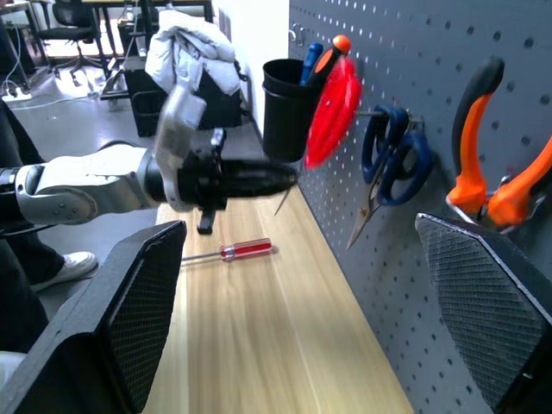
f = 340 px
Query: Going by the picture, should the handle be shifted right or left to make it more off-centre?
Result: right
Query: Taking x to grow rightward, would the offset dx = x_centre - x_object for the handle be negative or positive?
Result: negative
